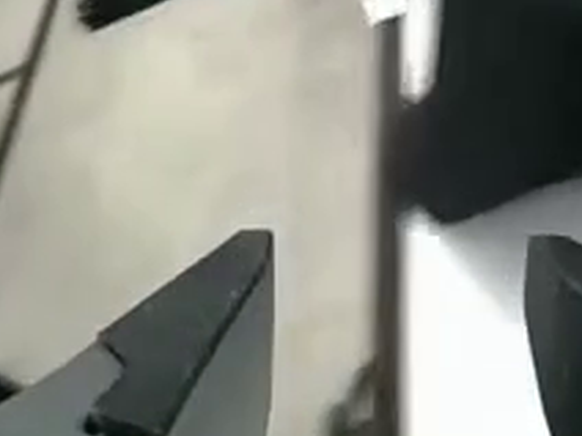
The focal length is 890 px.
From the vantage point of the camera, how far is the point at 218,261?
96 millimetres

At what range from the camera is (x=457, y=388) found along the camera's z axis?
1.238 ft

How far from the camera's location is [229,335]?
7.8 cm

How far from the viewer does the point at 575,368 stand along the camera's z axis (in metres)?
0.089

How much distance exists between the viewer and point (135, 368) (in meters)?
0.071

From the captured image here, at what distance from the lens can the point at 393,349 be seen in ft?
1.323

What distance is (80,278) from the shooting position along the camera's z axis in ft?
5.930

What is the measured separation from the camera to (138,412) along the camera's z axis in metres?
0.065
